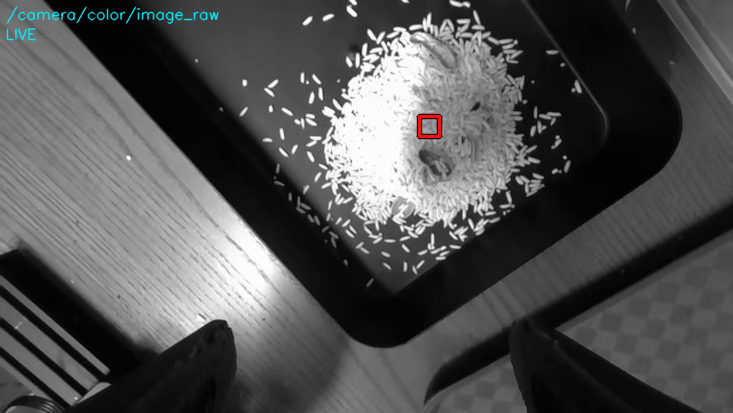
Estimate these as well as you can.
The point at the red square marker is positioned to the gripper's right.
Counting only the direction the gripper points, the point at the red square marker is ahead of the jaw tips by 122 mm.
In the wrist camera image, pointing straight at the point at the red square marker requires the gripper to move up.
